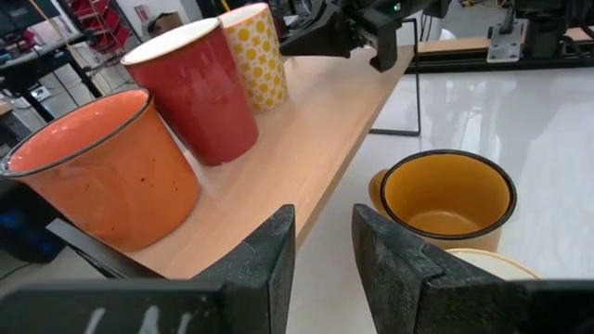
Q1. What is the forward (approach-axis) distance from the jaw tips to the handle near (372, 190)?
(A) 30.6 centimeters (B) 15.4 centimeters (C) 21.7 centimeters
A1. C

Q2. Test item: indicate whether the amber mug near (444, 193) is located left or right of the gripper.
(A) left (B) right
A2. B

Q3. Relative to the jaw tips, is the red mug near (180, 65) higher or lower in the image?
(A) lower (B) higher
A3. B

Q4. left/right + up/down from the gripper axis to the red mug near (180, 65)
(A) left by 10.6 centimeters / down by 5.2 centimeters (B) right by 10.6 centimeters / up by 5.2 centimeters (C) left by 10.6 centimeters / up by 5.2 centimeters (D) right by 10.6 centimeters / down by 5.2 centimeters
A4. C

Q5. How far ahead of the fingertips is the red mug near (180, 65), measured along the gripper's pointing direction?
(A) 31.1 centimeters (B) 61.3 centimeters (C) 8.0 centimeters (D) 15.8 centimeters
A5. D

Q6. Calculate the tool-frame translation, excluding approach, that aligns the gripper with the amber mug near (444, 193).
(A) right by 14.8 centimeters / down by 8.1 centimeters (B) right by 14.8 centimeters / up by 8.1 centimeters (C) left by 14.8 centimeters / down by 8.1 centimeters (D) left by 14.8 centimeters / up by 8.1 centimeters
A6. A

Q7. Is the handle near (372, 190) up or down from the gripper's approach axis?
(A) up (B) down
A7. B

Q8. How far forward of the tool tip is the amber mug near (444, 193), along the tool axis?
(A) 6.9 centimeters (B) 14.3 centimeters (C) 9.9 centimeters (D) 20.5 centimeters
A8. D

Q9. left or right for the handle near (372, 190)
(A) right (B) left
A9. A

